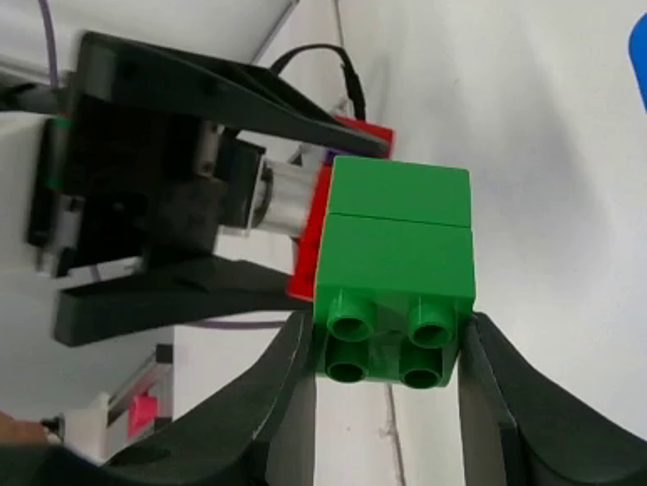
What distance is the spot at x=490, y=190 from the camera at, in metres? 0.456 m
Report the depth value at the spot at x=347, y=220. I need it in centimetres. 14.0 cm
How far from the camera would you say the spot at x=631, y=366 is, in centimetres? 33.6 cm
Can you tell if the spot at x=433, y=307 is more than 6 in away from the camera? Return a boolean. false
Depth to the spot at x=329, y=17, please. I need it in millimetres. 718 mm
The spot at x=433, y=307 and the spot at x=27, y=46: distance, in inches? 37.1 in
